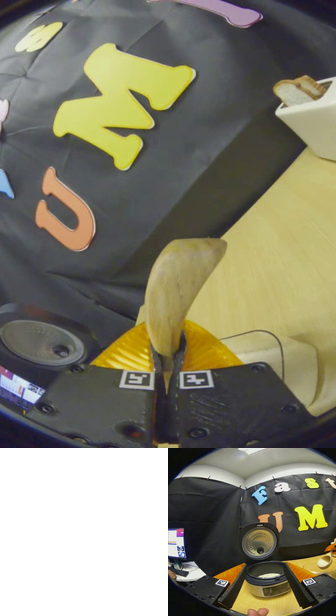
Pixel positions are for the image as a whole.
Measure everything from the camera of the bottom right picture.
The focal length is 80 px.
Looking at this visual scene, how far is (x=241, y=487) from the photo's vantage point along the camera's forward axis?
1.116 m

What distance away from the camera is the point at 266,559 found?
40.0cm

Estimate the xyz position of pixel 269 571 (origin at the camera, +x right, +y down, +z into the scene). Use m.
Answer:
(0.087, 0.260, 0.364)

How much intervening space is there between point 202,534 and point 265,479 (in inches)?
57.39

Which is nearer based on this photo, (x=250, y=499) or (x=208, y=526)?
(x=208, y=526)

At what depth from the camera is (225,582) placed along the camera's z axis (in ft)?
0.217

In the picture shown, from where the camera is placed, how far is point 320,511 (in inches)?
18.97

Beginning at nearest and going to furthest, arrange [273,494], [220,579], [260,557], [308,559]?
[220,579], [260,557], [308,559], [273,494]

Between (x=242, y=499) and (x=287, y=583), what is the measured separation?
50.30 inches

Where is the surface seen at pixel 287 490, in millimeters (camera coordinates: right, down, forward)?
(413, -611, 718)

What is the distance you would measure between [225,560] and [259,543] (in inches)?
25.90

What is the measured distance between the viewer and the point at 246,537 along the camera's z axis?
36.7cm

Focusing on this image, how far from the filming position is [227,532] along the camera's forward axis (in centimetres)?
92.1

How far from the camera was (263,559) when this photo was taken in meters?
0.395

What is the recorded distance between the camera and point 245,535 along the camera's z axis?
0.359 meters

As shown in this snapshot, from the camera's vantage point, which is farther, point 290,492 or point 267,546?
point 290,492

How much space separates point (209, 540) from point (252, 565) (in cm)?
65.8
